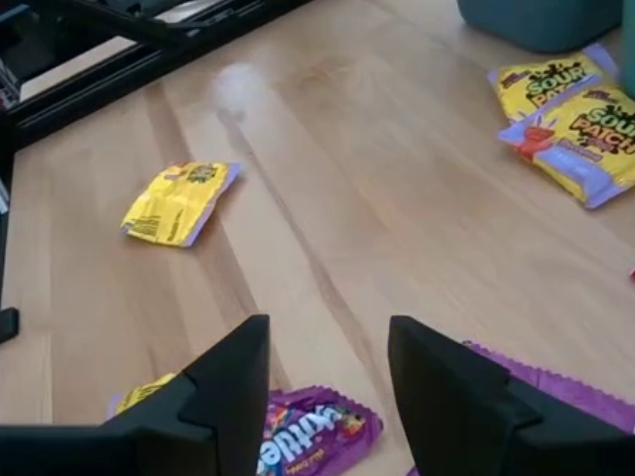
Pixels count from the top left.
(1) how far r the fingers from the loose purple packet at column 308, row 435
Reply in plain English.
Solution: 12.0 cm from the fingertips.
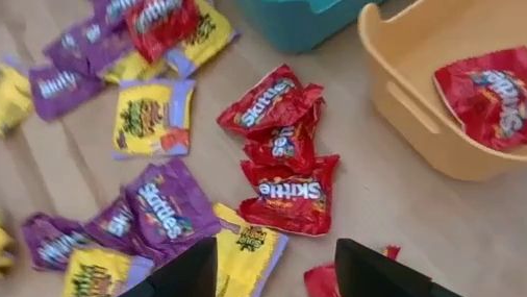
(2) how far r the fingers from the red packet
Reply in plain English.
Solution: 23.6 cm from the fingertips.
